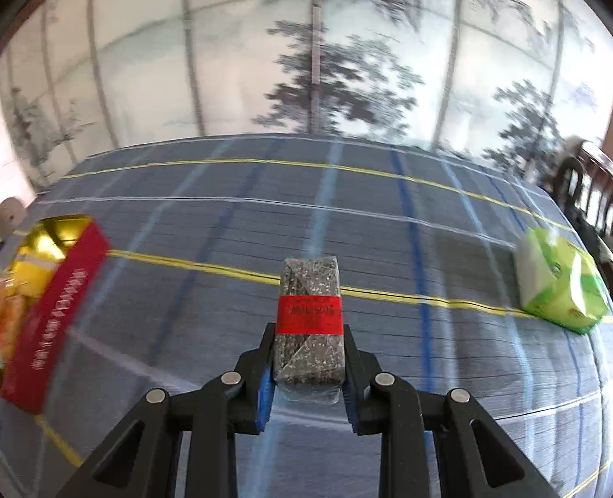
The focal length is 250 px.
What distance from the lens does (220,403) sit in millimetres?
61

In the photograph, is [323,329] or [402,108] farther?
[402,108]

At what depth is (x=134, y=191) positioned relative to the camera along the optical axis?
333mm

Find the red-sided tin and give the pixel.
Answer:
(44,308)

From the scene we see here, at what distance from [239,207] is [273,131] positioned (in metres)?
0.741

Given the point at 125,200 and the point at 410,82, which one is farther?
the point at 410,82

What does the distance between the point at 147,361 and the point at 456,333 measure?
251 mm

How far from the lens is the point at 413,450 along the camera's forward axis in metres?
0.042

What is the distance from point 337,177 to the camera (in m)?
0.341

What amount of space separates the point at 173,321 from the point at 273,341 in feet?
0.426

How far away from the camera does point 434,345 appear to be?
168 mm

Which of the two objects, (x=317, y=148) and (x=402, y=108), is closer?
(x=317, y=148)

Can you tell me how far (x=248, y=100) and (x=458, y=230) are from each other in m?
0.877

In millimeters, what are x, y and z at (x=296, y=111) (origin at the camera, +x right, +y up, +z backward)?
(-38, 506, -829)

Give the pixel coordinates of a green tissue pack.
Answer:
[562, 283]

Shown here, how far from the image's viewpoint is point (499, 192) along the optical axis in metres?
0.353

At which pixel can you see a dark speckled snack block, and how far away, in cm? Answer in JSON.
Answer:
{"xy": [309, 320], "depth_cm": 9.6}

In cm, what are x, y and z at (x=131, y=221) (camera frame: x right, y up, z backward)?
(-23.3, 4.0, -27.7)

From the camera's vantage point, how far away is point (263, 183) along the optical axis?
32.7cm

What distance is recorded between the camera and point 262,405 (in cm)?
6.7

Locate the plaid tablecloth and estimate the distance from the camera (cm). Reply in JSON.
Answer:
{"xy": [394, 234], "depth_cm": 25.8}
